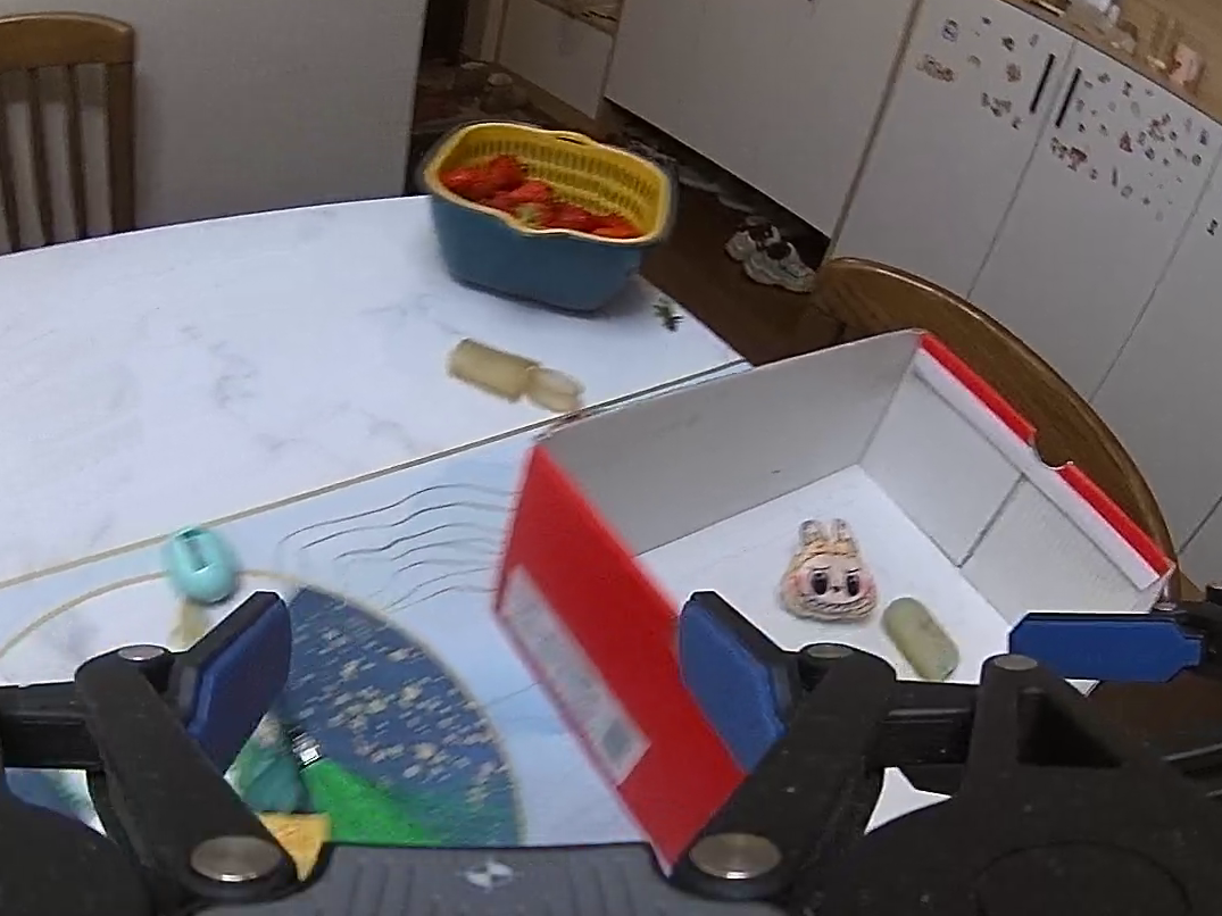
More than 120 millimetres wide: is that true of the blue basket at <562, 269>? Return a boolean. True
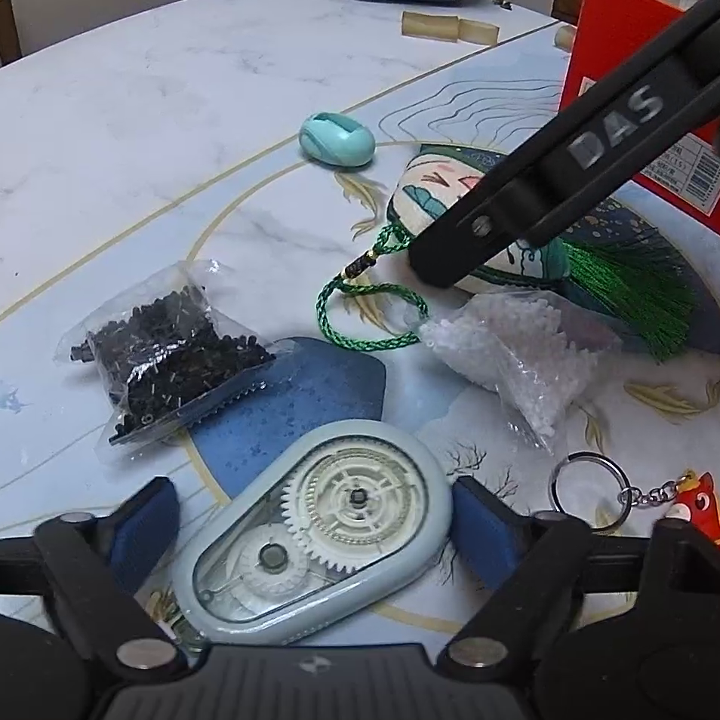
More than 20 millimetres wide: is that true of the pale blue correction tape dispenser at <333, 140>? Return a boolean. True
